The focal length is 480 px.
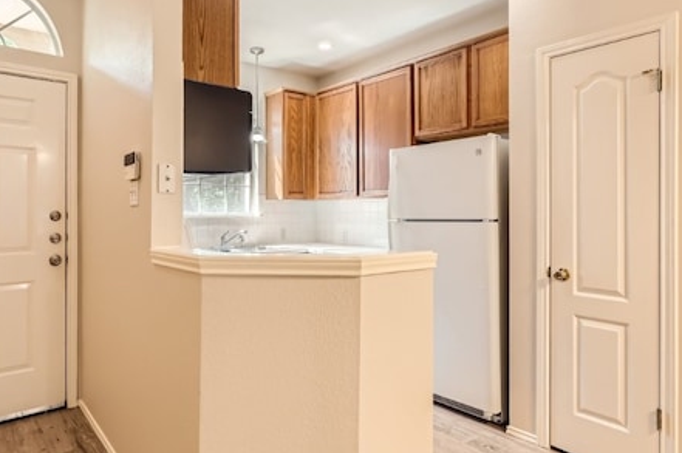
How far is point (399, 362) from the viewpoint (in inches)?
66.8

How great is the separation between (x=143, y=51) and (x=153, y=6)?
0.64ft

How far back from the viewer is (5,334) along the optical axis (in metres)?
2.68

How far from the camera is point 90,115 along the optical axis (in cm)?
272

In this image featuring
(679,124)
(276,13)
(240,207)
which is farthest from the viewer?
(240,207)

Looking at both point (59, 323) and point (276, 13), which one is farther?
point (276, 13)

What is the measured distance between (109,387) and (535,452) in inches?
87.9

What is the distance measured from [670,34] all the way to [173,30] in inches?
84.3

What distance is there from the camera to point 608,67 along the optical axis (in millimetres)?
2348

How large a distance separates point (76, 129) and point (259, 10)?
1.54 metres

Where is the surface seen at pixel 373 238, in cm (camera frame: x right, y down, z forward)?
(29, 11, 452)

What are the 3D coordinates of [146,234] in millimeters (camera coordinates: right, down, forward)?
(-827, 32, 1969)

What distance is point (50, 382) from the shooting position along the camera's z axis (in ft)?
9.34

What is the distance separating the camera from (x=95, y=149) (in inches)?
104

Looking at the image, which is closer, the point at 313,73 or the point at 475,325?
the point at 475,325

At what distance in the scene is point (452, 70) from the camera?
11.3ft

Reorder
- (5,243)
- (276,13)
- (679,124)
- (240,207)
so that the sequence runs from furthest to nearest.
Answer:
1. (240,207)
2. (276,13)
3. (5,243)
4. (679,124)

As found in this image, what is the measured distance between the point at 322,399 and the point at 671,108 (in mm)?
1937

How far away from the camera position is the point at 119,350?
2288 mm

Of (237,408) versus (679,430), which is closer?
(237,408)

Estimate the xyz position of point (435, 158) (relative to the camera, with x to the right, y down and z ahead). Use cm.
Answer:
(61, -45, 317)

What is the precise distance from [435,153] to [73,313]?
8.24 ft

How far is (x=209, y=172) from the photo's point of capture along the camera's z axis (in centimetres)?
251
